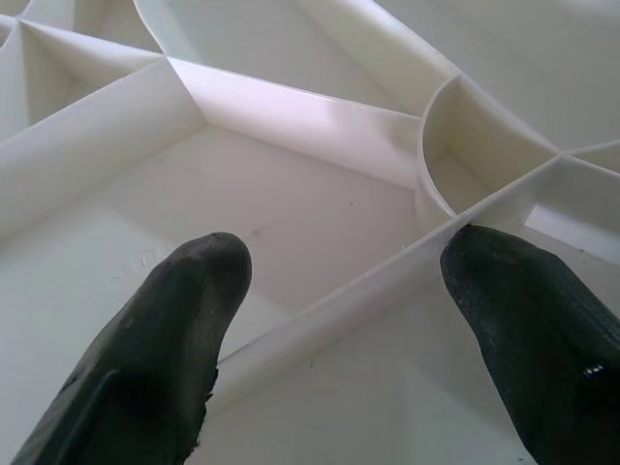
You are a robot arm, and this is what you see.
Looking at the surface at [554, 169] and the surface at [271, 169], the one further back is the surface at [271, 169].
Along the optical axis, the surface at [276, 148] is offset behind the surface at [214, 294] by 3.7 inches.
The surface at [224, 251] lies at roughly 3.5 inches from the camera.
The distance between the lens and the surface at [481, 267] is 3.3 inches.
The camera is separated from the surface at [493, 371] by 3.2 inches.
